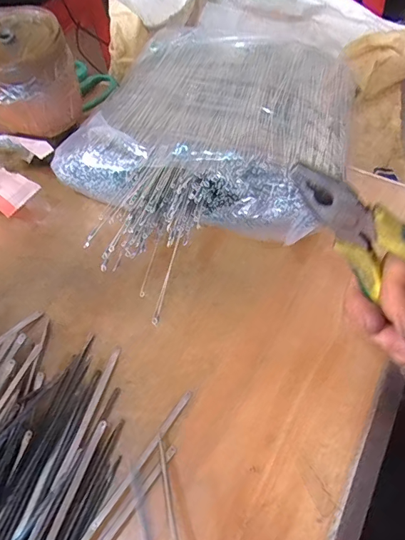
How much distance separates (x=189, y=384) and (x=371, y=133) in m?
0.32

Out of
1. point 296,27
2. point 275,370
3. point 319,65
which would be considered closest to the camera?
point 275,370

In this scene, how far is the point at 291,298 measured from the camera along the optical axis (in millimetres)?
324

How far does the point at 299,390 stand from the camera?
289 millimetres

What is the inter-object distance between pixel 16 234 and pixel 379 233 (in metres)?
0.30

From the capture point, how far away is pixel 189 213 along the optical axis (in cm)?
29.4

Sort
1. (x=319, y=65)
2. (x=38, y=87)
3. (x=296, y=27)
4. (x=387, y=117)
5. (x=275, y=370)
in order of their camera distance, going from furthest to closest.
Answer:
(x=296, y=27), (x=387, y=117), (x=319, y=65), (x=38, y=87), (x=275, y=370)

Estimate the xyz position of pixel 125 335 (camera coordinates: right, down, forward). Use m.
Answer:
(-0.056, 0.048, 0.306)

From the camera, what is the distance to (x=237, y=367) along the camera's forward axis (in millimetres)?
297

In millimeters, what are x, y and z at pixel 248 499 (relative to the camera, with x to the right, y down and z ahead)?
(28, 137, 251)

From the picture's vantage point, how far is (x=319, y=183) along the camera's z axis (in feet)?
0.69

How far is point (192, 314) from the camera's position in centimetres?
31.8

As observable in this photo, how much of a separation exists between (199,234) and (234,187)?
7.1cm

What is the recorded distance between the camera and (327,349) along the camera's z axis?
0.30m

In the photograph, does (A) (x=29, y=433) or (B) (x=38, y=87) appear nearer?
(A) (x=29, y=433)

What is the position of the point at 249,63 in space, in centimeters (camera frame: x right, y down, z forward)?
(4.1, -18.4, 37.3)

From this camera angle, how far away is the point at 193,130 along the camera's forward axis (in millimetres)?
325

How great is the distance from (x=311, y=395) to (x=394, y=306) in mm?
102

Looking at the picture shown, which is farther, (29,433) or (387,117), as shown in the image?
(387,117)

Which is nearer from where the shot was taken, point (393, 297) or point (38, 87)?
point (393, 297)

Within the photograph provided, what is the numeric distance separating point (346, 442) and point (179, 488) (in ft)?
0.36

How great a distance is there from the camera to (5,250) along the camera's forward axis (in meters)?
0.35

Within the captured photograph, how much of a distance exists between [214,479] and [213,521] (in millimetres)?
22
